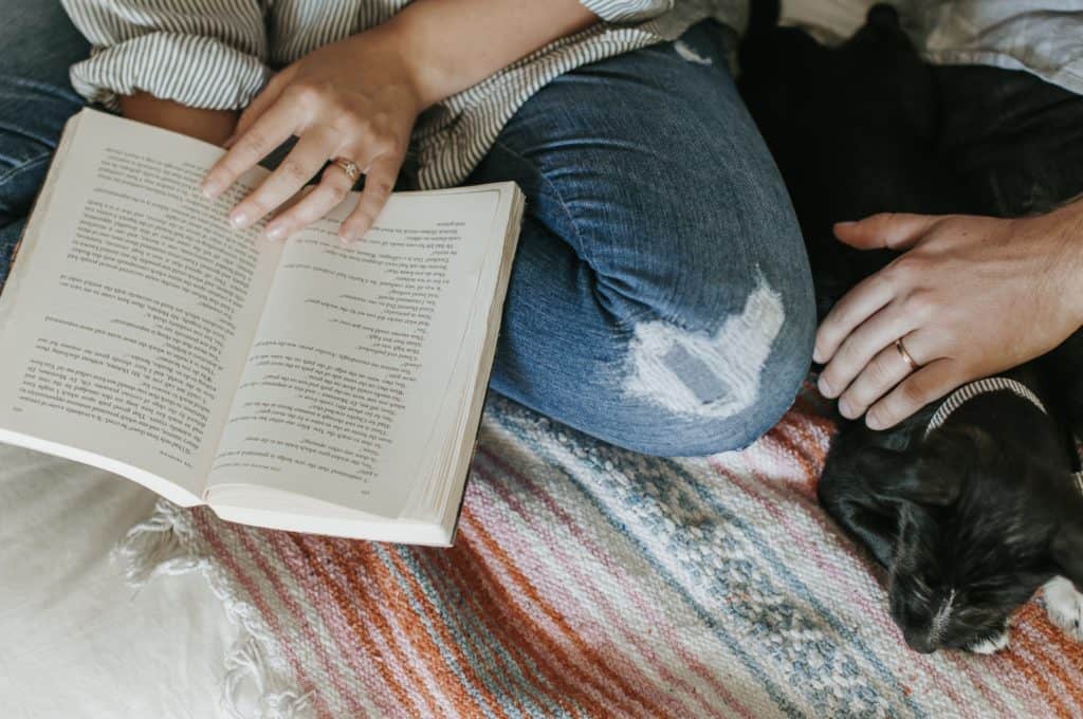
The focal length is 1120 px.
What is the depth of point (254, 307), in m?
0.645
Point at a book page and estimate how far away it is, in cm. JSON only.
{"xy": [361, 353], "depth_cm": 63.6}
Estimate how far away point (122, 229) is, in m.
0.640
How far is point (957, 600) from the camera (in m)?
0.698
